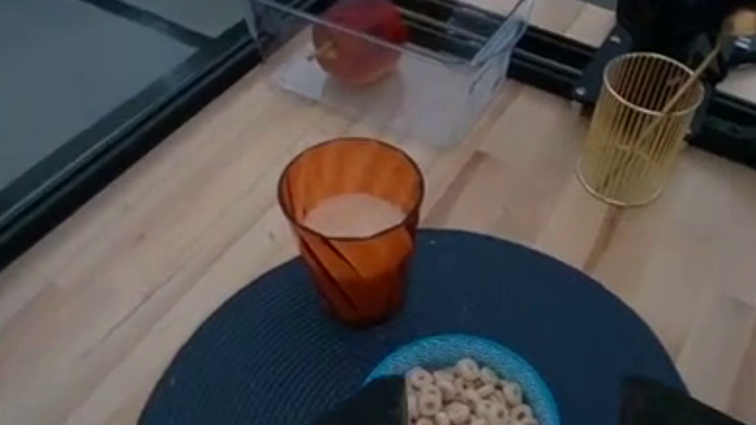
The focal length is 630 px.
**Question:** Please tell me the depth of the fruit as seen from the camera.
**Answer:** around 540 mm

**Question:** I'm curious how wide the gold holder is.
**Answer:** around 78 mm

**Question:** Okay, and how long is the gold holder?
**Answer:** around 128 mm

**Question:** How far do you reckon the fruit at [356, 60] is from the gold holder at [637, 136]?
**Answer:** around 247 mm

